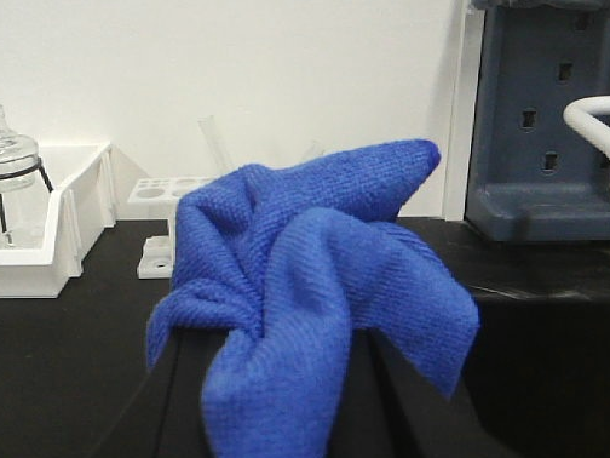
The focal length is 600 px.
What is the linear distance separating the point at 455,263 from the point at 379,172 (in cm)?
60.0

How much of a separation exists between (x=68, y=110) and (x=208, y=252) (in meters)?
0.74

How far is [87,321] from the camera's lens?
0.60m

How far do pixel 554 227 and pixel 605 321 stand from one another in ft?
0.40

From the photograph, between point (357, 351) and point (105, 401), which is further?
point (105, 401)

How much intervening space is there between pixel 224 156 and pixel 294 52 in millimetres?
165

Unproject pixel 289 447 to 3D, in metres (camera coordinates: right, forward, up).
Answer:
(-0.002, 0.086, -0.031)

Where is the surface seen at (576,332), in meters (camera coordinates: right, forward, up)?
(0.285, 0.656, -0.109)

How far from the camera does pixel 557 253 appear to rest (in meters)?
0.73

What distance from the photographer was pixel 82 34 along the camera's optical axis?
2.417 ft

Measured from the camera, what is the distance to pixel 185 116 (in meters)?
0.78

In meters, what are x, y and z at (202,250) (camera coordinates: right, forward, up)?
(-0.019, 0.113, -0.004)

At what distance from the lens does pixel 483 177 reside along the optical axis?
2.578 ft

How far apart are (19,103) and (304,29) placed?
38.4 cm

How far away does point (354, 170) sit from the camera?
0.13m

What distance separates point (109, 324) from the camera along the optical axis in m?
0.60

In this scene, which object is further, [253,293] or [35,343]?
[35,343]

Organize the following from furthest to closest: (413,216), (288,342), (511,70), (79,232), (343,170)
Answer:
(413,216), (511,70), (79,232), (343,170), (288,342)

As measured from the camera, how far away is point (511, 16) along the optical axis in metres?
0.70

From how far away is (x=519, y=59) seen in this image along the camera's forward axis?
0.73m

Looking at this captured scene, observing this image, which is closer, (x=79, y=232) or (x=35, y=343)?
(x=35, y=343)

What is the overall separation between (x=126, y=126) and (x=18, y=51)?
6.28 inches

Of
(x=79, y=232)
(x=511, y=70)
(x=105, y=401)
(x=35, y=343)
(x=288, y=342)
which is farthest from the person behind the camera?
(x=511, y=70)
